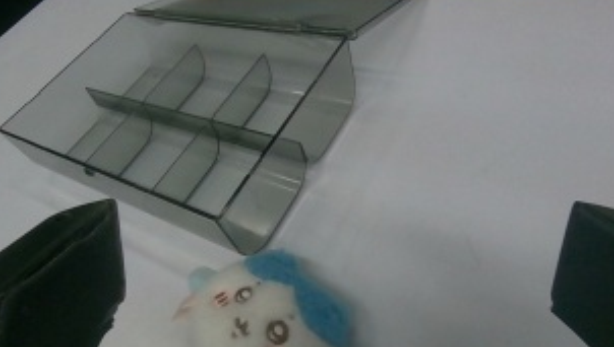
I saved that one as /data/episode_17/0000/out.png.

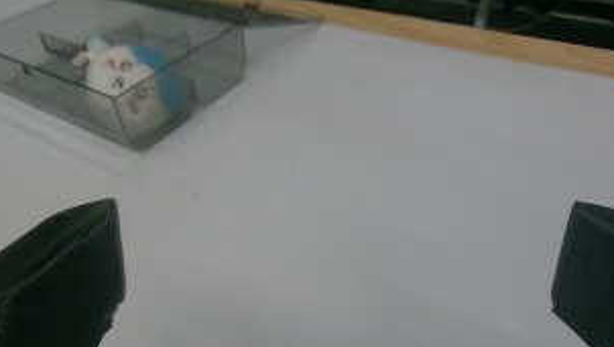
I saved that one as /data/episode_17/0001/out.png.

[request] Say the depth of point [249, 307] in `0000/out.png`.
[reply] 16.3cm
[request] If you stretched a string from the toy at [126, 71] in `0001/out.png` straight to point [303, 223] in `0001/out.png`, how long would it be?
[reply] 15.6cm
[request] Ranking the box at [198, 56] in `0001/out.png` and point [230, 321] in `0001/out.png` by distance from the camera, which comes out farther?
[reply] the box at [198, 56] in `0001/out.png`
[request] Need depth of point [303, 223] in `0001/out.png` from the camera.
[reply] 23.6cm
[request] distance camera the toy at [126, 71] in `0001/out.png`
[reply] 28.5cm
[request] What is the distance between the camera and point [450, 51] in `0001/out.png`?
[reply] 38.6cm
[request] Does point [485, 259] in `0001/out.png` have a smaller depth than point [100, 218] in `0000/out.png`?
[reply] no
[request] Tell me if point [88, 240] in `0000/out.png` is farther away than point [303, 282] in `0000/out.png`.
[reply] no
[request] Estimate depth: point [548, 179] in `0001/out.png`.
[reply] 26.0cm
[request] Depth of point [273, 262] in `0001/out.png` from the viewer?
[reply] 21.6cm
